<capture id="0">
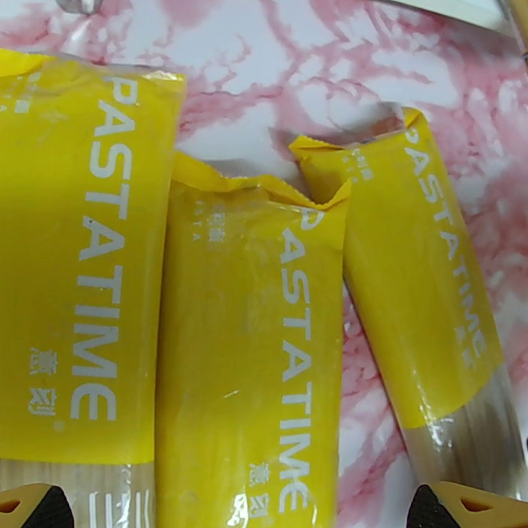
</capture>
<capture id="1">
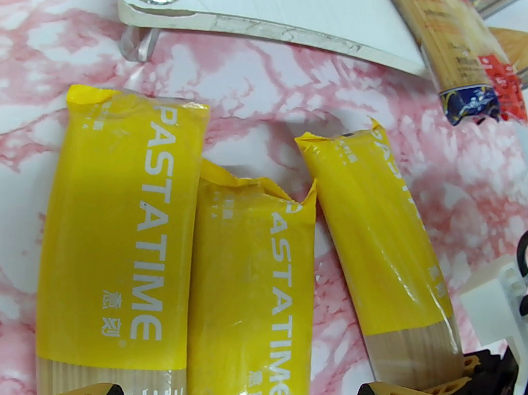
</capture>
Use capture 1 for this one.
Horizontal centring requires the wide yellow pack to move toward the left.
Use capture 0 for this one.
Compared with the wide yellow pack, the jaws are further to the left in the image.
